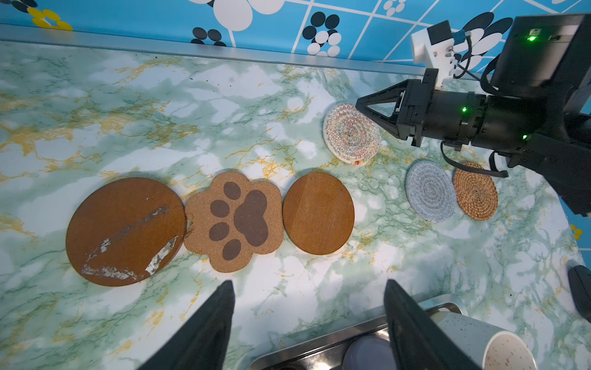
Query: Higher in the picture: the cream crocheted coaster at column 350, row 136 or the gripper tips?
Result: The cream crocheted coaster at column 350, row 136 is higher in the picture.
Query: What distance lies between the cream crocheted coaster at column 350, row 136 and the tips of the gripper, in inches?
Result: The gap is 11.3 inches.
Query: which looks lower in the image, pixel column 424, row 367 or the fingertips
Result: Pixel column 424, row 367 is lower in the image.
